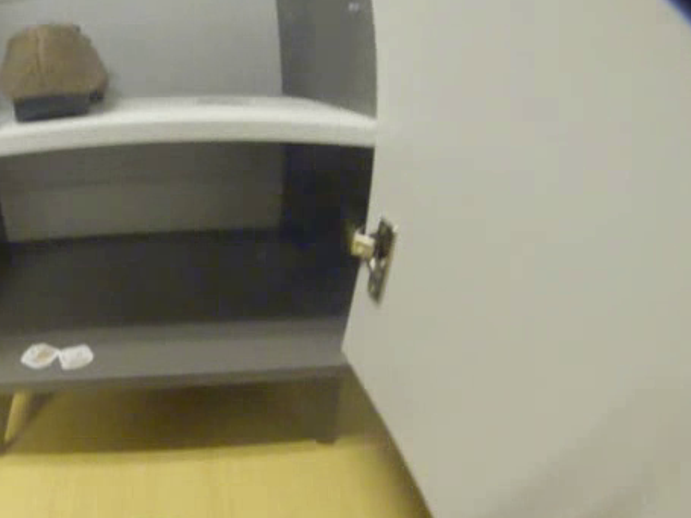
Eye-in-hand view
> Give an estimate of the distance between the point at (192, 164) and the open shoe cabinet at (97, 126). Use metres. Reply in plain English.
I'd say 0.343 m.
> Depth estimate for the open shoe cabinet at (97, 126), please. Use metres. Reply in plain English.
That's 0.266 m.
> How far from the point at (137, 120) is the point at (26, 389), in metres? Reply in plain English.
0.247 m
